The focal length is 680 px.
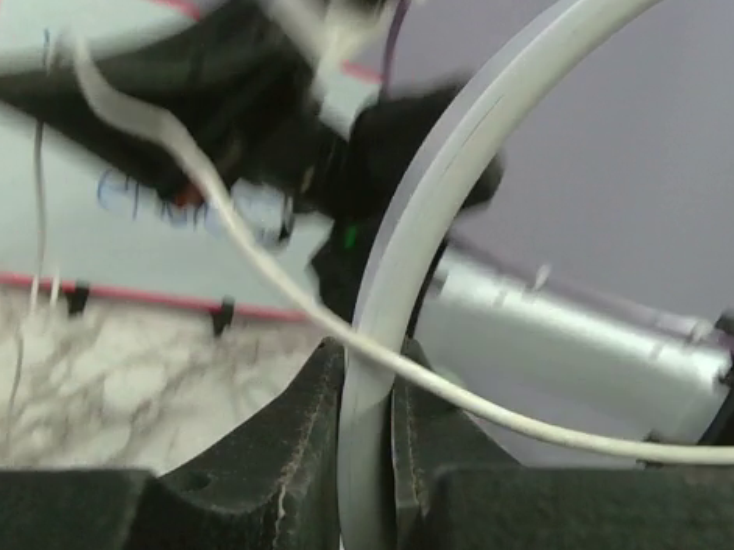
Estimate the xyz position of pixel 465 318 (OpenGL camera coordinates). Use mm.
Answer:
(56, -25, -381)

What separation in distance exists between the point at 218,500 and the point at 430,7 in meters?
0.862

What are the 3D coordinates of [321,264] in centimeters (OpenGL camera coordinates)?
(-2.6, 0.6, -39.6)

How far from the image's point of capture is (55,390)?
0.628 metres

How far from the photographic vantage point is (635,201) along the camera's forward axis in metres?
0.744

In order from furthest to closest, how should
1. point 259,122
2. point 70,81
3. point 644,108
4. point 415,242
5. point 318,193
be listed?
point 644,108 > point 318,193 > point 259,122 > point 70,81 > point 415,242

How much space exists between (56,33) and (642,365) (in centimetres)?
57.8

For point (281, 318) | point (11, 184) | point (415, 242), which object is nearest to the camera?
point (415, 242)

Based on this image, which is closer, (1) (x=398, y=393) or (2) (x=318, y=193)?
(1) (x=398, y=393)

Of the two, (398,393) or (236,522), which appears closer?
(236,522)

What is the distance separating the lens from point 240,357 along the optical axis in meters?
0.763

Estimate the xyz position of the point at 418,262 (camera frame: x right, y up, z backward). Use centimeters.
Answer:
(0.8, 0.2, -10.9)

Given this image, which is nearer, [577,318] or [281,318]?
[577,318]

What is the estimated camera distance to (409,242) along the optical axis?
10.8 centimetres

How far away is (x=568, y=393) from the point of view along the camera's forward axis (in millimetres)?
383

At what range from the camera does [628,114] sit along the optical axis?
72.6cm

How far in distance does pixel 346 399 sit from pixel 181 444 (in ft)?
1.943

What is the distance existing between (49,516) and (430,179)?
8.1 cm

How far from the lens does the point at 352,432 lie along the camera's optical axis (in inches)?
4.33

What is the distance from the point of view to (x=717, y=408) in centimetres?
35.9

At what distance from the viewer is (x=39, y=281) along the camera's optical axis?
2.163ft

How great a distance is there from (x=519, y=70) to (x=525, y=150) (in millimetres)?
740

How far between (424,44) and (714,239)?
1.399 feet
